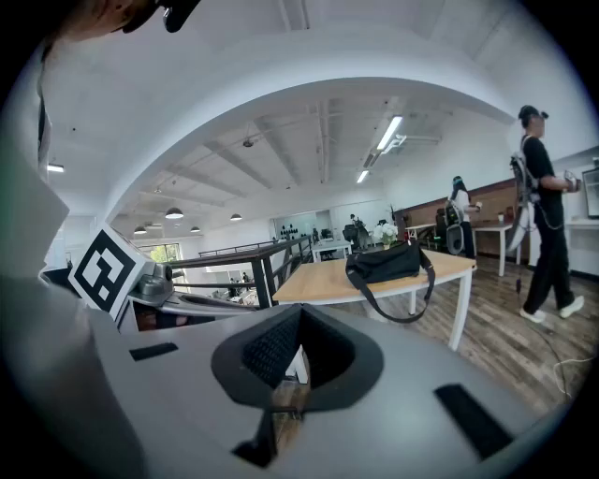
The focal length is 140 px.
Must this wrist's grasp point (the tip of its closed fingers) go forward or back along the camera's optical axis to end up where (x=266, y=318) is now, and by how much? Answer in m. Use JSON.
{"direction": "back", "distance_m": 0.032}

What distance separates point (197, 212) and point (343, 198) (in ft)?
19.94

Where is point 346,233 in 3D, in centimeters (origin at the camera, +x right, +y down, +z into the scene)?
(151.0, -8.0, 450.3)

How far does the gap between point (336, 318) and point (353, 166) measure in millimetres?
6063

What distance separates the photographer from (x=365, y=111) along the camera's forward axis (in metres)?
2.28

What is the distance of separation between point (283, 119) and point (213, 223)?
483.8cm

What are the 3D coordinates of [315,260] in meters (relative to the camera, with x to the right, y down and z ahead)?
(0.304, 0.496, 2.795)

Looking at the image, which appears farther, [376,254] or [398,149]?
[398,149]

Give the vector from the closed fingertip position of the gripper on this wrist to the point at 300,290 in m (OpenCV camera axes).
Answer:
(0.008, 0.257, 0.662)

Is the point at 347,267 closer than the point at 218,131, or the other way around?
the point at 347,267

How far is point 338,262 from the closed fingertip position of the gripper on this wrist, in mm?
1246

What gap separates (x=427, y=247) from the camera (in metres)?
3.16

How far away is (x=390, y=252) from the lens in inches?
26.54

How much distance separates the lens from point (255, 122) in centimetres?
239.0

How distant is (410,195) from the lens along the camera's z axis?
385.9 centimetres

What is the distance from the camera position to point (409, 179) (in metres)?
3.73

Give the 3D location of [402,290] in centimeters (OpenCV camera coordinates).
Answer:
(51.1, 27.4, 59.1)

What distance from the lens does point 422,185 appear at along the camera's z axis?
321.0 cm

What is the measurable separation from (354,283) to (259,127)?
133.83 inches

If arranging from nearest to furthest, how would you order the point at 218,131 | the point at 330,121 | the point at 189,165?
the point at 218,131 → the point at 330,121 → the point at 189,165

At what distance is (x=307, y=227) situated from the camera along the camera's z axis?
17.879ft

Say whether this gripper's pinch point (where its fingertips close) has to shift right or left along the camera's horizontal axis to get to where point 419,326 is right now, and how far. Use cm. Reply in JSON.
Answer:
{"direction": "right", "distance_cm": 116.1}

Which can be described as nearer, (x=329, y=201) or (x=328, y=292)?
(x=328, y=292)

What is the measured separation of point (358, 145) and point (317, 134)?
1.42 meters

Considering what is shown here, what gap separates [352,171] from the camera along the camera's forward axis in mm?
5188

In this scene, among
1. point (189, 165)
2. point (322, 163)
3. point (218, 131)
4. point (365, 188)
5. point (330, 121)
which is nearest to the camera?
point (218, 131)

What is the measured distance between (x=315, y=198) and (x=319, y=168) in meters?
1.15
